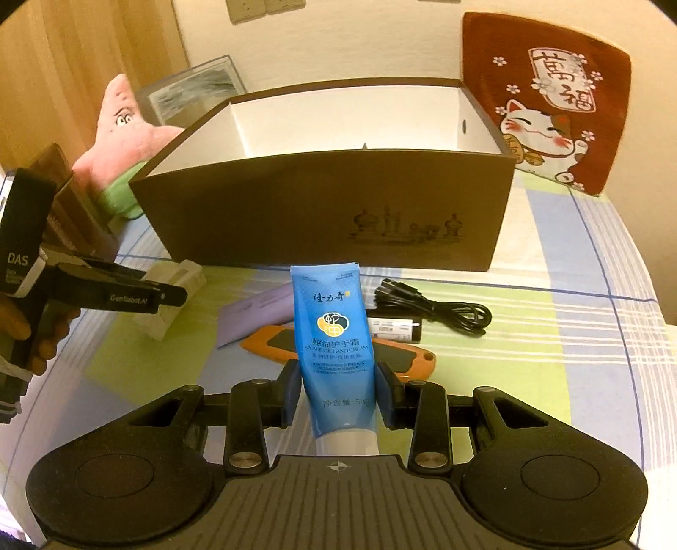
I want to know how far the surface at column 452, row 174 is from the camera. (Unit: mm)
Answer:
201
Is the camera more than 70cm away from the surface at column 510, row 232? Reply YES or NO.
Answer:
NO
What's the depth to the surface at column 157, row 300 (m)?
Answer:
0.214
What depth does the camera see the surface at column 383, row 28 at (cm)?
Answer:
44.4
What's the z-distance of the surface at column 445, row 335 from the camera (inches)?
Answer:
9.4
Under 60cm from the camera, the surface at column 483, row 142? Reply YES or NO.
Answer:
YES
